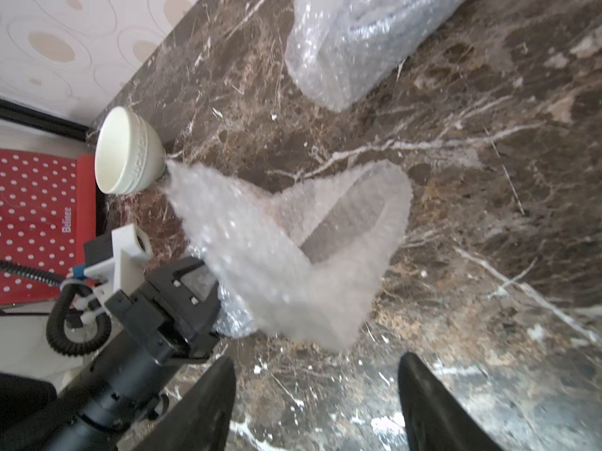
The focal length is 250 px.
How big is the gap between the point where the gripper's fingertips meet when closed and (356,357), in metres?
0.13

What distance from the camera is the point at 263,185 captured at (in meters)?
0.28

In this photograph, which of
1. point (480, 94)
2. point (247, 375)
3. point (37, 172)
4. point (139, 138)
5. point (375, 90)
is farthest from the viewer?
point (37, 172)

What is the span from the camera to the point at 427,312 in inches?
6.98

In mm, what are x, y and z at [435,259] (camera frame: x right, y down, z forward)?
(97, 23, 177)

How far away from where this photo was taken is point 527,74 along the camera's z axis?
153 millimetres

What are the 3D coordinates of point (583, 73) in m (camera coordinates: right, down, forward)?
(0.166, -0.083, 0.137)

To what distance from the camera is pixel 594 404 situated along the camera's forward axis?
12.6cm

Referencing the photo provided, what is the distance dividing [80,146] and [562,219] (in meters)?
0.91

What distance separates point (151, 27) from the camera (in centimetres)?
46.8

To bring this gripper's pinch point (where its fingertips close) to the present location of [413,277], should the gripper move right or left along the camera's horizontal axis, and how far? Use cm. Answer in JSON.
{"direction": "right", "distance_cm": 7.8}

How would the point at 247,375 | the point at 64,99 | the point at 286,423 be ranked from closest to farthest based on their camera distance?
the point at 286,423 → the point at 247,375 → the point at 64,99

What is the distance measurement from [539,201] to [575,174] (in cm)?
2.1

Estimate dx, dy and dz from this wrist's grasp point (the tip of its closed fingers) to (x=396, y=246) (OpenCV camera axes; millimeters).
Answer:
(67, -35, 95)

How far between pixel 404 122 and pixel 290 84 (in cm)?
13.4

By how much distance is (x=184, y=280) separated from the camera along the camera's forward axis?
0.746 feet

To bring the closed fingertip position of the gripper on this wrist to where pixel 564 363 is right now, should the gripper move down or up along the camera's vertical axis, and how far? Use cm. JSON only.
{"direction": "down", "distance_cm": 2.3}

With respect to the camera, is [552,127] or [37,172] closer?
[552,127]

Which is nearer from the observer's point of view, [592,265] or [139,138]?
[592,265]

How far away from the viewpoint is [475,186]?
0.542ft

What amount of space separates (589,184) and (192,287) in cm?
28.2

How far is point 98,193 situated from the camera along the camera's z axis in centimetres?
55.9

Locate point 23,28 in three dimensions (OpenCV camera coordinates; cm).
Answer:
(-46.2, -30.7, 45.1)

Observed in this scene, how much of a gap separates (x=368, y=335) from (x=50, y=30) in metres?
0.67

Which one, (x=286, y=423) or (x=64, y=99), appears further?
(x=64, y=99)

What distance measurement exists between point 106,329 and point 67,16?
1.661 ft

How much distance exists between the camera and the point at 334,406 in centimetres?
21.4
